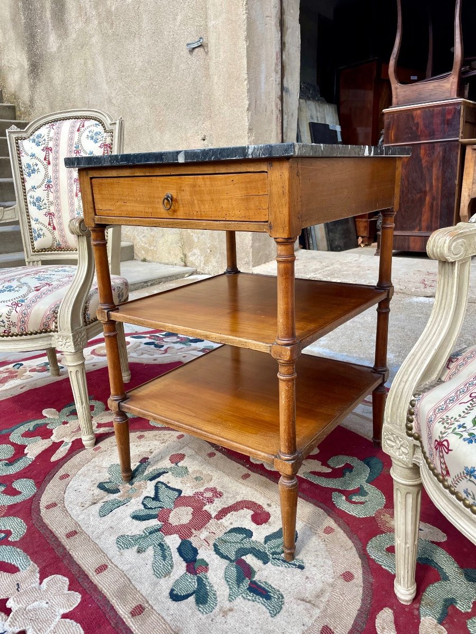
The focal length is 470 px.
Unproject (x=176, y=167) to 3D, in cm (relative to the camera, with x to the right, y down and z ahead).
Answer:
(-13, -32, 101)

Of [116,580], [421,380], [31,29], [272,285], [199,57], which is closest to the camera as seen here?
[421,380]

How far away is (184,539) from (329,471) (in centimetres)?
47

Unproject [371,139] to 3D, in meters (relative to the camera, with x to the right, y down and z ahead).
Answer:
(1.30, -1.72, 4.55)

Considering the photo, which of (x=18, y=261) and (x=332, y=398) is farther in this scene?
(x=18, y=261)

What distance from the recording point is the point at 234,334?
1069 mm

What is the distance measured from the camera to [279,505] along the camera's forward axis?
1239 millimetres

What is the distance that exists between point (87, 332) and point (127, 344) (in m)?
0.90

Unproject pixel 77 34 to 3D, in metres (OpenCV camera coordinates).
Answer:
(-1.39, -2.45, 4.05)

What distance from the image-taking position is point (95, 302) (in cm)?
156

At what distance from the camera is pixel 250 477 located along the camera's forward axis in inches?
53.1

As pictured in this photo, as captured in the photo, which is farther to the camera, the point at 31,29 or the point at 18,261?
the point at 31,29

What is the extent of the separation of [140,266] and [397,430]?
11.0 ft

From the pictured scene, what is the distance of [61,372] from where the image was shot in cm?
214

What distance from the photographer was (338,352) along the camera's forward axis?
2.16 meters

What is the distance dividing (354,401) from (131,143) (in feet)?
10.7

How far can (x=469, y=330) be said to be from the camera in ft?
7.32

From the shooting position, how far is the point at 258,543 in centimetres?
111

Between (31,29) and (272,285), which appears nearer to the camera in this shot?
(272,285)

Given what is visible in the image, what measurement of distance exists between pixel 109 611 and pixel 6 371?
4.94 ft

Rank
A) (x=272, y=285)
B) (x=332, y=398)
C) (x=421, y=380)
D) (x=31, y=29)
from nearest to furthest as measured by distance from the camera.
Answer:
(x=421, y=380) → (x=332, y=398) → (x=272, y=285) → (x=31, y=29)

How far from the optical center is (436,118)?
10.4 feet

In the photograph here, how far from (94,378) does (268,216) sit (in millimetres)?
1409
